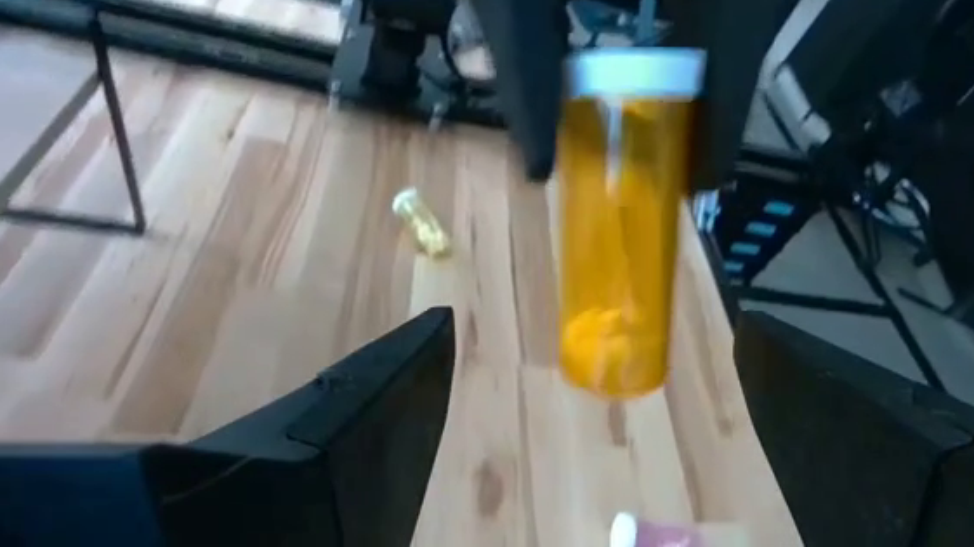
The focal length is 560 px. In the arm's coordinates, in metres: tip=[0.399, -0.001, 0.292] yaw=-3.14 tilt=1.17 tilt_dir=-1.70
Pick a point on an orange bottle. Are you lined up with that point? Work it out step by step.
Orange bottle: at (617, 219)
Going straight down, the gripper lands at: (607, 337)
Gap right in the image ≈ -0.006 m
Gap up in the image ≈ 0.010 m
Image right, in the arm's axes = (cos(yaw), sin(yaw)) = (cos(-3.14), sin(-3.14)) = (-1.000, -0.002)
Image up, in the arm's axes = (-sin(yaw), cos(yaw)) = (0.002, -1.000)
Move = gap right × image right + gap up × image up = -0.006 × (-1.000, -0.002) + 0.010 × (0.002, -1.000) = (0.006, -0.010) m
New position = tip + move = (0.399, -0.001) + (0.006, -0.010) = (0.405, -0.011) m
Distance to move = √(0.006² + (-0.010)²) = 0.012 m
Lined up (within 0.02 m)? 0.012 < 0.02, so yes
